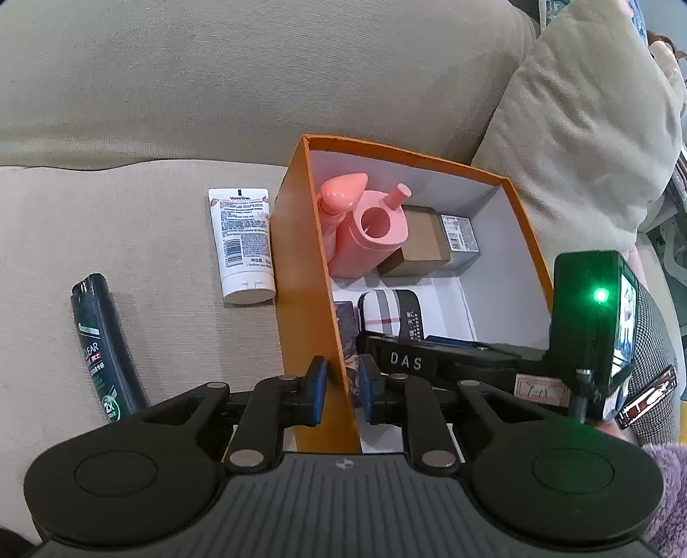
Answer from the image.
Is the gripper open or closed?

The gripper is slightly open, with its jaws on either side of the box's wall.

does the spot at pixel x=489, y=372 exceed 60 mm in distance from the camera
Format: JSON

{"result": true}

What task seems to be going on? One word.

Packing

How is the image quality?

Clear, evenly lit, mostly sharp

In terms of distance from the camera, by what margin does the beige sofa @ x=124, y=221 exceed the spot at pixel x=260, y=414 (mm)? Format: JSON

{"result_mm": 147}

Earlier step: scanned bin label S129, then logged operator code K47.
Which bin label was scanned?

The bin label scanned was S129.

